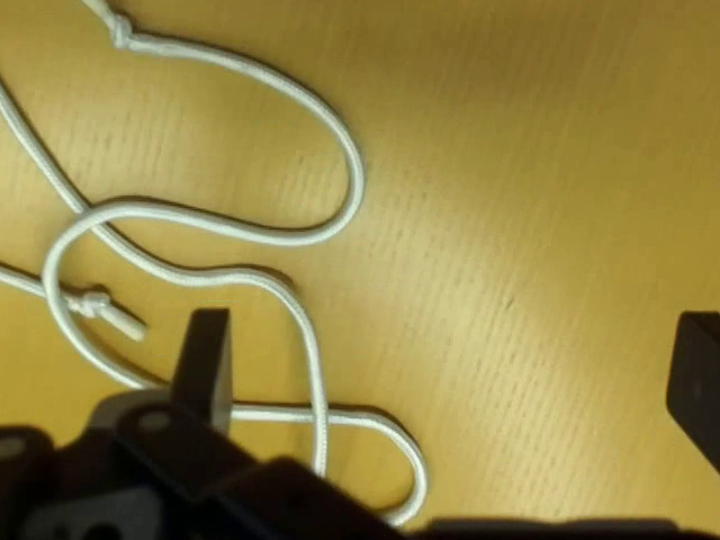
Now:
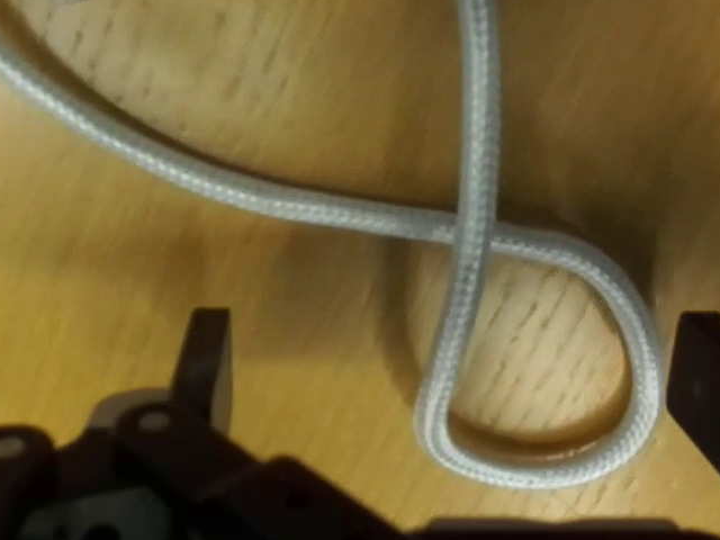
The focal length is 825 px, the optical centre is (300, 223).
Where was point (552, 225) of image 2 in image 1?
[362, 408]
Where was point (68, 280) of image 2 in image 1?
hidden
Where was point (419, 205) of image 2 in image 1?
[297, 406]
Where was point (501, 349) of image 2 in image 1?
[349, 466]
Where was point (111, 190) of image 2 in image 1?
hidden
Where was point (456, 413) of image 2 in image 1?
hidden
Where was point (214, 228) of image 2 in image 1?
hidden
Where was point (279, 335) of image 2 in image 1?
hidden
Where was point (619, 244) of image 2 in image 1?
[394, 413]
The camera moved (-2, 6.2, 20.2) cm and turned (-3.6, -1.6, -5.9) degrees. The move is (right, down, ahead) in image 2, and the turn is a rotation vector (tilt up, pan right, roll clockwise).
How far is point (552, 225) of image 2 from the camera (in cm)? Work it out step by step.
Match in image 1: (362, 408)
Lens distortion: small
With the camera's turn undone = (362, 408) rotated by (3.6, 1.6, 5.9) degrees = (368, 361)
Shift in x = 368 - 552 = -184 px
Pixels from centre = 368 - 300 = 68 px
Depth = (focal length * move right - pixels from centre * move ahead) / shift = (825 * (-2) - 68 * 20.2) / (-184) = (-1650 - 1373.6) / (-184) = -3023.6 / (-184) = 16.4 cm
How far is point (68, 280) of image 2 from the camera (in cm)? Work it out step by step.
Match in image 1: hidden, so can't triangulate
Depth by eye: about 17.2 cm
